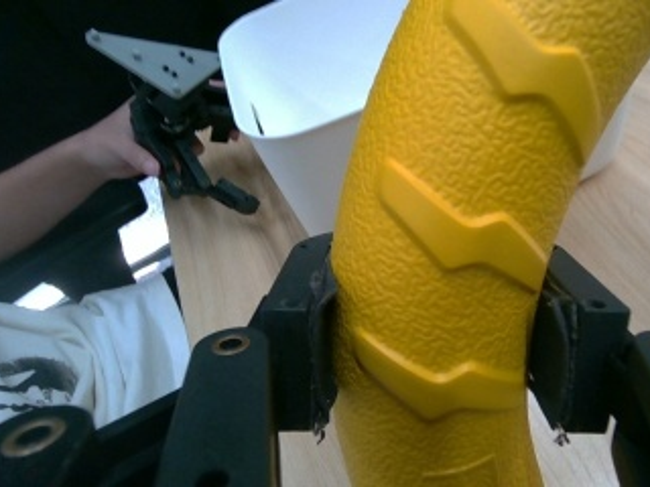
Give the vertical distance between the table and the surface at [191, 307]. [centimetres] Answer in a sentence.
It's 0.0 centimetres up.
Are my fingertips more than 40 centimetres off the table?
no
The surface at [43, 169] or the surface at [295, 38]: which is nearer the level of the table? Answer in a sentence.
It's the surface at [43, 169].
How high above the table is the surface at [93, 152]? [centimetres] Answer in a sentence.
It's 9.0 centimetres up.
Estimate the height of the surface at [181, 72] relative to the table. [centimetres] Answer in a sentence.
It's 13.7 centimetres up.
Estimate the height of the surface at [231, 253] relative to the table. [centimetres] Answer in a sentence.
Its height is 0.0 centimetres.
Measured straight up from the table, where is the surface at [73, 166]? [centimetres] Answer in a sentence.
Its height is 8.0 centimetres.
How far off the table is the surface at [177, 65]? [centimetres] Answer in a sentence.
Its height is 14.1 centimetres.
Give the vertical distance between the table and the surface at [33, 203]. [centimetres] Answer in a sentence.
Its height is 5.5 centimetres.
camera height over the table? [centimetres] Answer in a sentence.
It's 26.8 centimetres up.
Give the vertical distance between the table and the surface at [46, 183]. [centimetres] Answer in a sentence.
It's 7.0 centimetres up.
